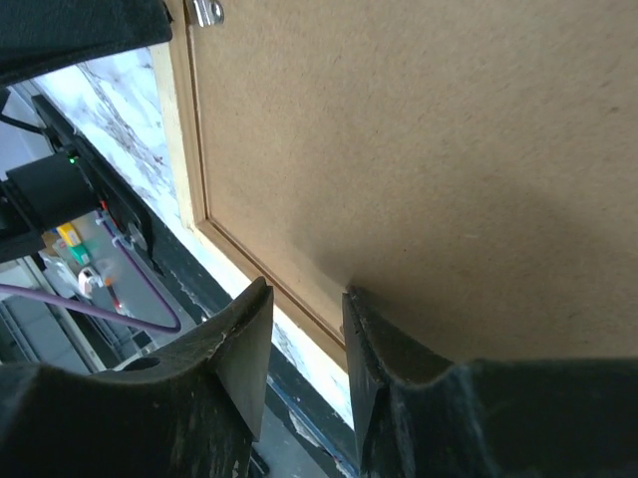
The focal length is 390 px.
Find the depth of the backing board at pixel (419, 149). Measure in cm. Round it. 10 cm
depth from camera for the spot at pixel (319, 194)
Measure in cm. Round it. 14 cm
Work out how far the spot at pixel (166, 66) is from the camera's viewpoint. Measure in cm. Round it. 15 cm
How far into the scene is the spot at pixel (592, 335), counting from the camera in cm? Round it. 9 cm
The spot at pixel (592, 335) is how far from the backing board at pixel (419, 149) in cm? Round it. 6 cm
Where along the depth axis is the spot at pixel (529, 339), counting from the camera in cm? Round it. 10 cm
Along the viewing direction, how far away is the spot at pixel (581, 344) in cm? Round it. 9 cm
